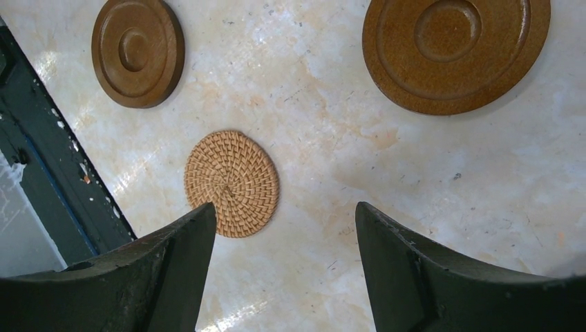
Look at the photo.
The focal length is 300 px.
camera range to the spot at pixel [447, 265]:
7 centimetres
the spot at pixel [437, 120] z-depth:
21 centimetres
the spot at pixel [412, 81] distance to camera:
21 centimetres
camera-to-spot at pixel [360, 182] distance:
24 centimetres
